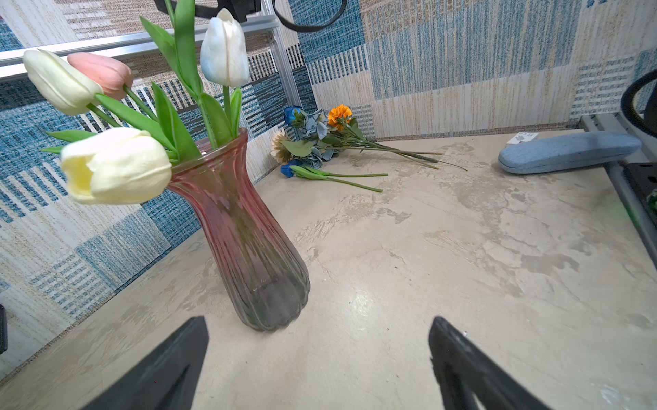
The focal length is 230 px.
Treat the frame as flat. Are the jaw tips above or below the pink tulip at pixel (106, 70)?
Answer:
below
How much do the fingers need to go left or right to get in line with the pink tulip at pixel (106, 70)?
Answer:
17.6 centimetres left
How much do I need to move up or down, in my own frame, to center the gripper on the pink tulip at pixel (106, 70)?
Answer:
9.1 centimetres up
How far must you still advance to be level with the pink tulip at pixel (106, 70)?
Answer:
16.3 centimetres
